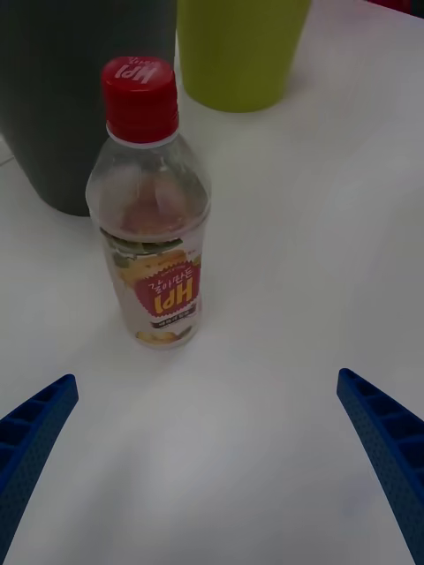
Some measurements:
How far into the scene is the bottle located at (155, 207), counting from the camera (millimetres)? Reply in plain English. The bottle located at (155, 207) has a depth from the camera of 167 millimetres.
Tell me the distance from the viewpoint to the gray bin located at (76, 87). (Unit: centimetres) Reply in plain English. The range from the camera to the gray bin located at (76, 87) is 25 centimetres.
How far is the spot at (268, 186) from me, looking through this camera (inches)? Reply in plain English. From where the picture was taken, the spot at (268, 186) is about 16 inches away.
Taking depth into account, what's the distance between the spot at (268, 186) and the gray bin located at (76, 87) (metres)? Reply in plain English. From the spot at (268, 186) to the gray bin located at (76, 87) it is 0.23 metres.
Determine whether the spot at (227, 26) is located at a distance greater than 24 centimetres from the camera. yep
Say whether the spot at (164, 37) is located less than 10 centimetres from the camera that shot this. nope
